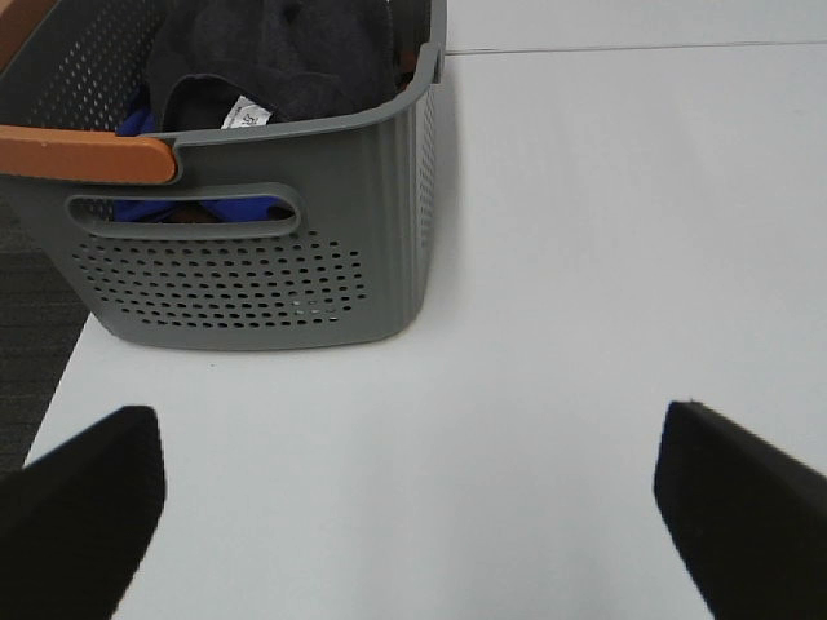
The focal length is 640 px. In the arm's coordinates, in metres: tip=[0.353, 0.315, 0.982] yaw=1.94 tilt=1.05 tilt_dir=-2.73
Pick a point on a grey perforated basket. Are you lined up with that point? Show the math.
Grey perforated basket: pixel (259, 277)
Spot straight below the gripper: below the picture
Offset right in the picture ≈ -0.096 m
Offset up in the picture ≈ 0.187 m
Picture right, in the arm's axes = (cos(yaw), sin(yaw)) = (cos(1.94), sin(1.94)) = (-0.361, 0.933)
Picture up, in the arm's axes = (-sin(yaw), cos(yaw)) = (-0.933, -0.361)
Move = offset right × picture right + offset up × picture up = -0.096 × (-0.361, 0.933) + 0.187 × (-0.933, -0.361) = (-0.140, -0.157) m
Goal = tip + move = (0.353, 0.315) + (-0.140, -0.157) = (0.213, 0.158) m
Length of the move = √((-0.140)² + (-0.157)²) = 0.210 m
Lined up (within 0.02 m)? 0.210 ≥ 0.02, so no
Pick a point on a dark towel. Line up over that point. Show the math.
Dark towel: pixel (284, 58)
Spot straight below the gripper: below the picture
Offset right in the picture ≈ -0.104 m
Offset up in the picture ≈ 0.401 m
Picture right, in the arm's axes = (cos(yaw), sin(yaw)) = (cos(1.94), sin(1.94)) = (-0.361, 0.933)
Picture up, in the arm's axes = (-sin(yaw), cos(yaw)) = (-0.933, -0.361)
Move = offset right × picture right + offset up × picture up = -0.104 × (-0.361, 0.933) + 0.401 × (-0.933, -0.361) = (-0.337, -0.242) m
Goal = tip + move = (0.353, 0.315) + (-0.337, -0.242) = (0.016, 0.073) m
Length of the move = √((-0.337)² + (-0.242)²) = 0.415 m
Lined up already (within 0.02 m)? 0.415 ≥ 0.02, so no
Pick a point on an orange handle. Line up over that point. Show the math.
Orange handle: pixel (84, 155)
Spot straight below the gripper: below the picture
Offset right in the picture ≈ -0.154 m
Offset up in the picture ≈ 0.182 m
Picture right, in the arm's axes = (cos(yaw), sin(yaw)) = (cos(1.94), sin(1.94)) = (-0.361, 0.933)
Picture up, in the arm's axes = (-sin(yaw), cos(yaw)) = (-0.933, -0.361)
Move = offset right × picture right + offset up × picture up = -0.154 × (-0.361, 0.933) + 0.182 × (-0.933, -0.361) = (-0.114, -0.209) m
Goal = tip + move = (0.353, 0.315) + (-0.114, -0.209) = (0.239, 0.106) m
Length of the move = √((-0.114)² + (-0.209)²) = 0.238 m
Lined up already (within 0.02 m)? 0.238 ≥ 0.02, so no
